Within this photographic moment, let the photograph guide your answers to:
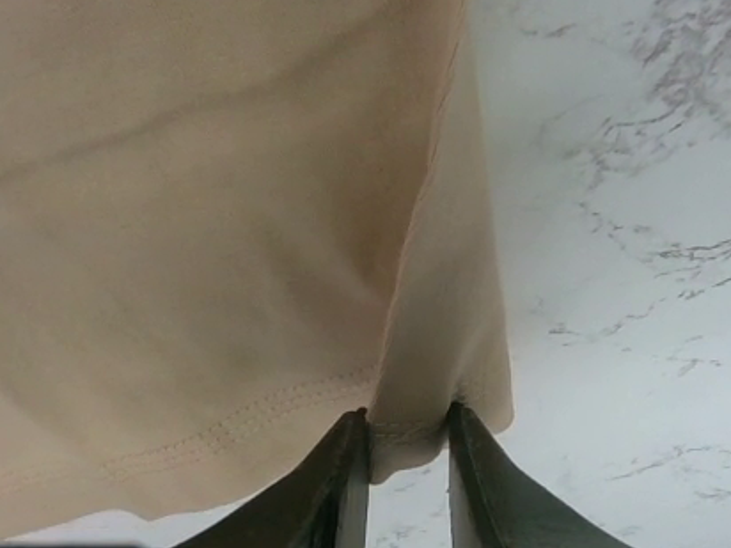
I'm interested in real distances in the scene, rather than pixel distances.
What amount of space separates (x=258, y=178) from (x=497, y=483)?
0.069m

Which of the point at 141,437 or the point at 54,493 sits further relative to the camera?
the point at 54,493

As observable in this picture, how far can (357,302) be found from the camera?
0.149 meters

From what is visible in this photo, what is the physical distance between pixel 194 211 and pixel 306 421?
69 millimetres

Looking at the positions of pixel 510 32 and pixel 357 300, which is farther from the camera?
pixel 357 300

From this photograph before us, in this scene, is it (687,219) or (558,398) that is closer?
(687,219)

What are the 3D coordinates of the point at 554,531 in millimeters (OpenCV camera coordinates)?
(22, 30, 77)

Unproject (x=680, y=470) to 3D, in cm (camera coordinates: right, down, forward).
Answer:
(9.0, 5.6, 18.9)

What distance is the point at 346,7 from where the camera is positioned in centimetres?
10.8

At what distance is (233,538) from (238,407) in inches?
3.94

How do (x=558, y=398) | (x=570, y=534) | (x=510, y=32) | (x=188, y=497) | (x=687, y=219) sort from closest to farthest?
(x=570, y=534) < (x=510, y=32) < (x=687, y=219) < (x=558, y=398) < (x=188, y=497)

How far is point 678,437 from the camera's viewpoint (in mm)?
178

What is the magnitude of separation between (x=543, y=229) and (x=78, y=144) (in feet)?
0.282

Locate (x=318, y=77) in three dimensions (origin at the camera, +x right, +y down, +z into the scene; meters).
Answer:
(-0.007, -0.031, 0.115)

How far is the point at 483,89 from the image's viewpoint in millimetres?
116

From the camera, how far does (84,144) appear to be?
0.416 feet

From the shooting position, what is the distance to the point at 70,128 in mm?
125

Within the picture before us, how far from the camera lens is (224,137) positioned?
0.407 feet

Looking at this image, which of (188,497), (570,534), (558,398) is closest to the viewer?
(570,534)

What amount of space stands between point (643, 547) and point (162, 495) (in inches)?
6.16

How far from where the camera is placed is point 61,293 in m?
0.152

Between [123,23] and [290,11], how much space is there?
0.026 metres

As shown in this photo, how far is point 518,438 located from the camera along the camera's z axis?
181 millimetres
